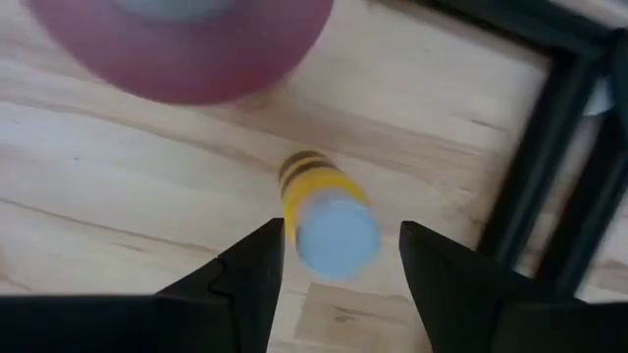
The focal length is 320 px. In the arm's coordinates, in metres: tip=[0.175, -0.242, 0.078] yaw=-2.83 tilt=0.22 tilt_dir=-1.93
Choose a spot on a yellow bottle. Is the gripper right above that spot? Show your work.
Yellow bottle: pixel (319, 200)
Spot straight below the gripper: (345, 232)
Gap right in the image ≈ -0.009 m
Gap up in the image ≈ 0.012 m
Image right, in the arm's axes = (cos(yaw), sin(yaw)) = (cos(-2.83), sin(-2.83)) = (-0.952, -0.307)
Image up, in the arm's axes = (-sin(yaw), cos(yaw)) = (0.307, -0.952)
Move = gap right × image right + gap up × image up = -0.009 × (-0.952, -0.307) + 0.012 × (0.307, -0.952) = (0.012, -0.009) m
Target = tip + move = (0.175, -0.242) + (0.012, -0.009) = (0.187, -0.251) m
Distance to move = √(0.012² + (-0.009)²) = 0.015 m
Lined up (within 0.02 m)? 0.015 < 0.02, so yes
